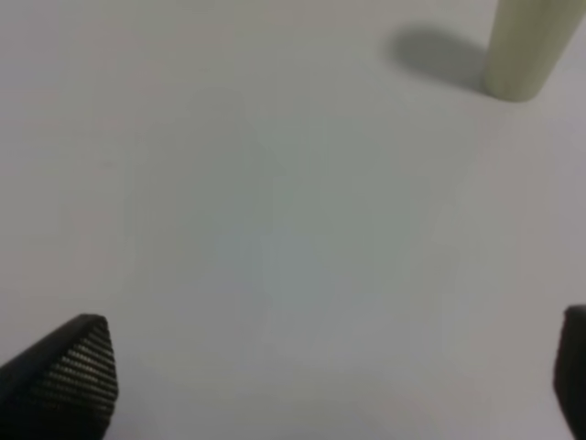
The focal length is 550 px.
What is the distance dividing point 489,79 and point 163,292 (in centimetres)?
30.0

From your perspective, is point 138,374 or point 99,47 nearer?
point 138,374

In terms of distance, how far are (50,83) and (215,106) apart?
0.145 meters

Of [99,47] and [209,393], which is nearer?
[209,393]

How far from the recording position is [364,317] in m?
0.355

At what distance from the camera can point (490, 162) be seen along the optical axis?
0.419 m

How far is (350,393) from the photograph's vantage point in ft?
1.076

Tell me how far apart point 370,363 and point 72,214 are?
0.234 metres

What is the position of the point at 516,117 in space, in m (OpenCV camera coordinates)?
(0.173, -0.083, 0.443)

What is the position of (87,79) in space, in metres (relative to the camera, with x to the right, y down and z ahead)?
(-0.180, -0.123, 0.478)

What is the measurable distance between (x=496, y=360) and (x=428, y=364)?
0.135ft

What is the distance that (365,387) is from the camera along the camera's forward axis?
33.0 centimetres

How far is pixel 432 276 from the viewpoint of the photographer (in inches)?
14.55

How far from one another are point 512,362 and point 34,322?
29.9 centimetres

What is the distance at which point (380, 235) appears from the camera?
0.388 metres

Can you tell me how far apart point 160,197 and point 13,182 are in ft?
0.371

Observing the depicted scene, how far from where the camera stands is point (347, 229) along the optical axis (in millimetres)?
391

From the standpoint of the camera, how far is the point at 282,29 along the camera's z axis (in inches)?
20.08

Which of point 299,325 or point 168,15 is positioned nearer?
point 299,325

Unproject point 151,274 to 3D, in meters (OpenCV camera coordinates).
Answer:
(-0.099, 0.035, 0.376)

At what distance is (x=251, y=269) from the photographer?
0.376 metres
